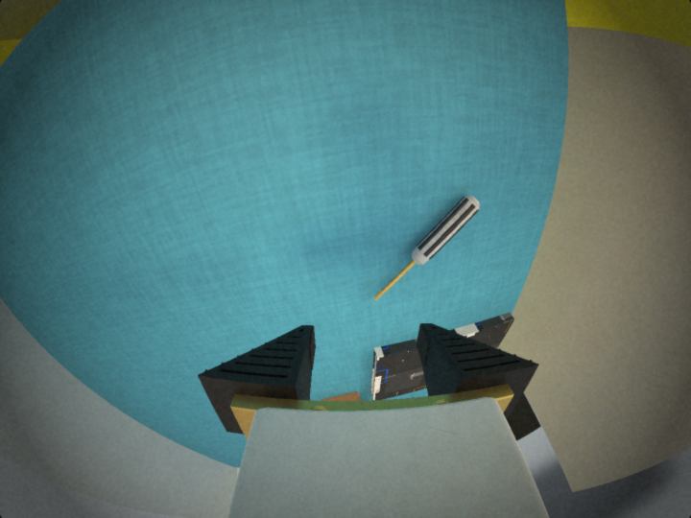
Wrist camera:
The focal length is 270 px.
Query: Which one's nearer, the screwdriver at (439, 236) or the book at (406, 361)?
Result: the screwdriver
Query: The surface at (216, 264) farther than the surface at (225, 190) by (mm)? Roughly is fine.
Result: 33 millimetres
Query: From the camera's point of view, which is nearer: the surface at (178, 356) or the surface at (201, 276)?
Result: the surface at (201, 276)
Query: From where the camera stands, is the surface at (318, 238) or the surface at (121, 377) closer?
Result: the surface at (318, 238)
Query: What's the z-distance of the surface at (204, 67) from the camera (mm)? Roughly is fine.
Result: 113 millimetres
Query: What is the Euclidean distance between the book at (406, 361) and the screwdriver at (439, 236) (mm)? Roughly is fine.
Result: 183 millimetres
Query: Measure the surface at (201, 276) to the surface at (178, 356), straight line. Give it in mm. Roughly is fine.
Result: 140 millimetres
